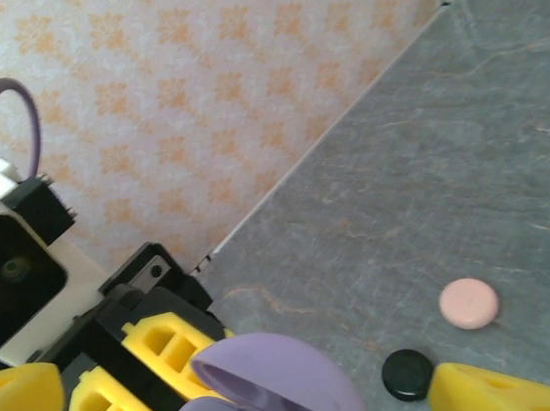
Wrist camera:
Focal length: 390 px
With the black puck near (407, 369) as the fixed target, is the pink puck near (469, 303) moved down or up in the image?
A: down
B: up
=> A
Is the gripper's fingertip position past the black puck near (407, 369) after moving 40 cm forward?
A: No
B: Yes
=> B
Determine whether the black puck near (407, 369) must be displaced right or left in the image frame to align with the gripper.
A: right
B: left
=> B
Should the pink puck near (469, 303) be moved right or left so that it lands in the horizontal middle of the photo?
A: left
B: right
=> A
